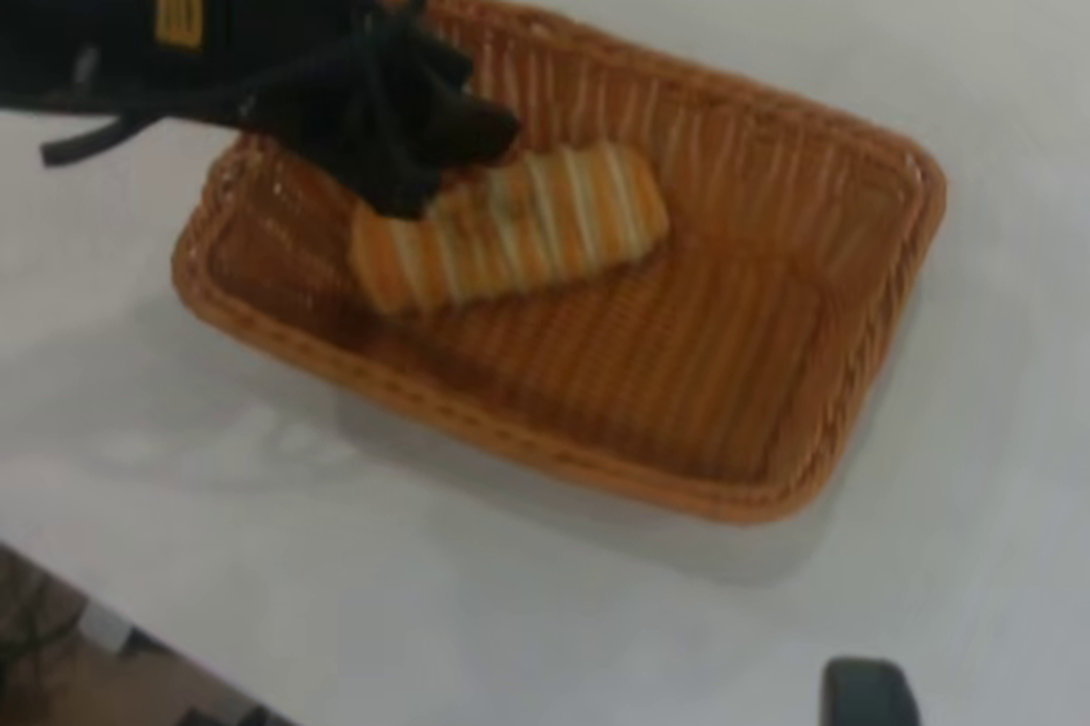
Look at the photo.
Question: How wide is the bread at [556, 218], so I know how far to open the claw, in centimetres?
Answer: 5.7cm

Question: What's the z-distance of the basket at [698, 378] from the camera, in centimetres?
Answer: 59.9cm

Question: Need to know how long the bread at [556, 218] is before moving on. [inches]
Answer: 5.6in

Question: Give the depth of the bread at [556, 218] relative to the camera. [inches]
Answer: 23.1in

